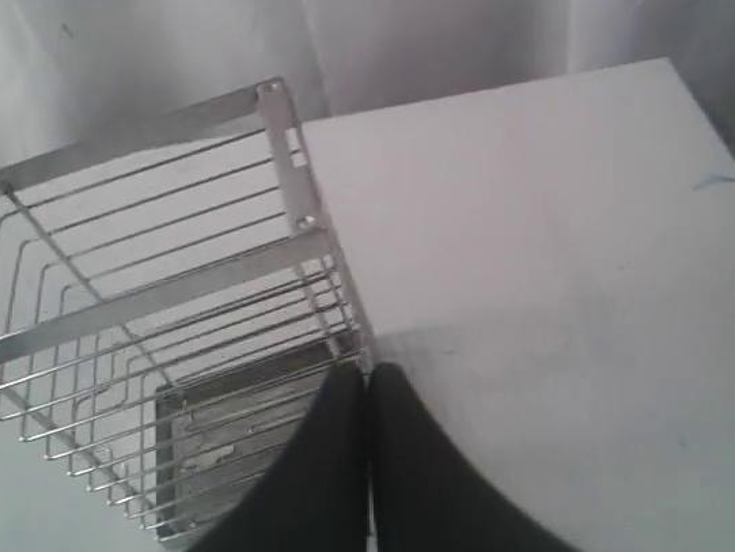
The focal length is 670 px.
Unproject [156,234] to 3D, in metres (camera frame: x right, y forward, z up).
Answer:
(-0.177, 0.559, 0.035)

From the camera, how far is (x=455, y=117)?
1.981 feet

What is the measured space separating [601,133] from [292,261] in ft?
1.346

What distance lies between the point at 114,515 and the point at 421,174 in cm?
34.0

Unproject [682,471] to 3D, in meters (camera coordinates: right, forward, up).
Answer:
(0.176, 0.390, -0.109)

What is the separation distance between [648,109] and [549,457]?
0.332 meters

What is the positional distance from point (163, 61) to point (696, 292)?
1.641 feet

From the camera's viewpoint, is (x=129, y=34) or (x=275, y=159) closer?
(x=275, y=159)

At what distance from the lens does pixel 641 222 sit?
50.3 centimetres

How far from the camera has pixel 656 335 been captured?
445 millimetres

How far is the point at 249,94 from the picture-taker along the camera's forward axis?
28.9 cm

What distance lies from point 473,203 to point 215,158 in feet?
0.798

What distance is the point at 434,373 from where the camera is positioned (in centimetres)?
44.8

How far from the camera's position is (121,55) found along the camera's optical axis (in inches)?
24.66

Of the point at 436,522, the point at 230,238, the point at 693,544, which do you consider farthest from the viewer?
the point at 230,238

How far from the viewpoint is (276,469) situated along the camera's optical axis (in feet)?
0.276

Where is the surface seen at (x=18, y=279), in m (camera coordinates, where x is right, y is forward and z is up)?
(-0.286, 0.548, -0.003)

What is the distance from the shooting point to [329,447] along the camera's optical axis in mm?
89

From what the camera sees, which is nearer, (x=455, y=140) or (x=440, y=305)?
(x=440, y=305)

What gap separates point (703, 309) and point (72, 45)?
0.575m

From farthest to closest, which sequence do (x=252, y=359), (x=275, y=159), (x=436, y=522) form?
(x=252, y=359), (x=275, y=159), (x=436, y=522)

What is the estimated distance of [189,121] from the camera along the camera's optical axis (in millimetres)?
291

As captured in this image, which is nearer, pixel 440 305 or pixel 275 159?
pixel 275 159
